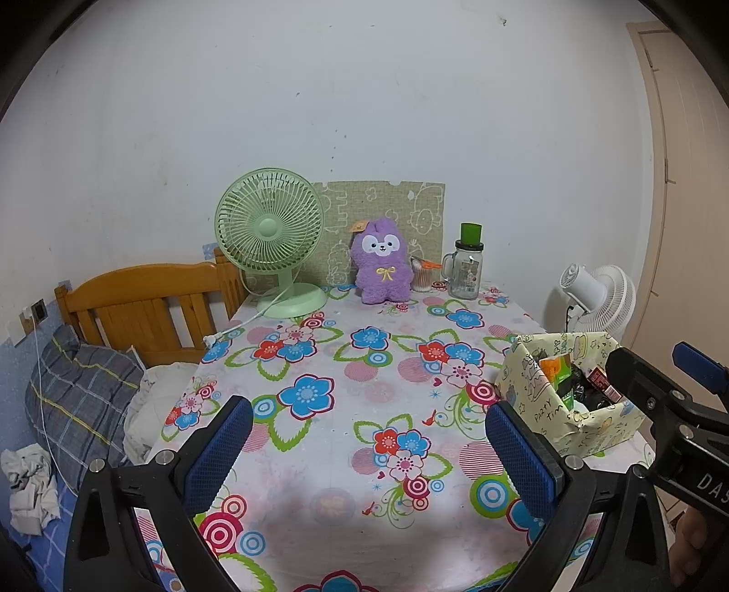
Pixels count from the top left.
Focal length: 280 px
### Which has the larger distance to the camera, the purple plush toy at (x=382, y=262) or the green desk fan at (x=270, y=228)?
Depth comparison of the purple plush toy at (x=382, y=262) and the green desk fan at (x=270, y=228): the farther is the purple plush toy.

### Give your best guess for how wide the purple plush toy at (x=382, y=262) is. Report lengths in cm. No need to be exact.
Edge to edge, the purple plush toy at (x=382, y=262) spans 13 cm.

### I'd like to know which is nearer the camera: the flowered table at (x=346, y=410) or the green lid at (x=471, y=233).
Between the flowered table at (x=346, y=410) and the green lid at (x=471, y=233), the one that comes first in depth is the flowered table.

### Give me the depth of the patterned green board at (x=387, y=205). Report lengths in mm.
The estimated depth of the patterned green board at (x=387, y=205) from the camera is 706 mm.

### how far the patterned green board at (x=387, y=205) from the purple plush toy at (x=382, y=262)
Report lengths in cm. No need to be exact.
The direct distance between the patterned green board at (x=387, y=205) and the purple plush toy at (x=382, y=262) works out to 18 cm.

